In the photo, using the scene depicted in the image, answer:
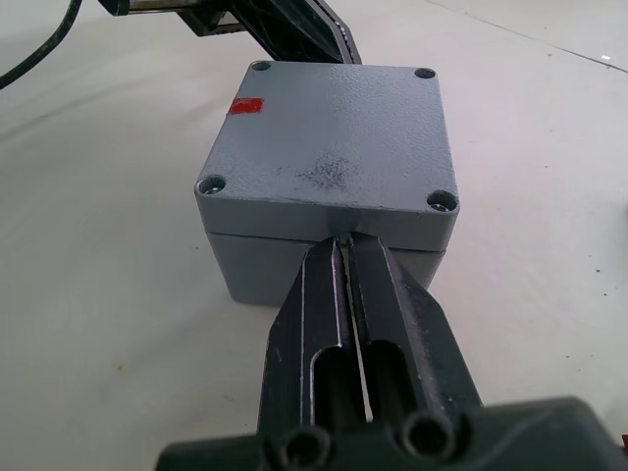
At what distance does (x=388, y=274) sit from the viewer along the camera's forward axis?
8.5cm

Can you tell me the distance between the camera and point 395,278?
8.4cm

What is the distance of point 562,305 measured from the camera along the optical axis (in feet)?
0.465

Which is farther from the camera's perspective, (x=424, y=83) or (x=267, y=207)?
(x=424, y=83)

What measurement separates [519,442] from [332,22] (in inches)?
5.83

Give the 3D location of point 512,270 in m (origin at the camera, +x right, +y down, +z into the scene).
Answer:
(0.078, 0.014, 0.150)

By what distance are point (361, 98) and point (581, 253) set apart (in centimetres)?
11.4

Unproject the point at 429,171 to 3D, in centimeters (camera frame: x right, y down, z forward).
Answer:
(3.0, -1.7, 10.2)

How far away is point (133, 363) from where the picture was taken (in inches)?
4.68

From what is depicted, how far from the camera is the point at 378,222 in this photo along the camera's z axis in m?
0.096

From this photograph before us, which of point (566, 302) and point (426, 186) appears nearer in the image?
point (426, 186)

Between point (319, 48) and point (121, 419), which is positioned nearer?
point (121, 419)

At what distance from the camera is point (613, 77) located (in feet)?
0.843

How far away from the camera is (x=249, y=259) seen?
4.44 inches

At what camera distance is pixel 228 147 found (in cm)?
10.7

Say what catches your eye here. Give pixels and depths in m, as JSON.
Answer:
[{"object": "lid", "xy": [328, 141], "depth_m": 0.110}]

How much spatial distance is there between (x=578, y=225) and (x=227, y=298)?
6.05 inches

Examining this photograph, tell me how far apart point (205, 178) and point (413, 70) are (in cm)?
8.7
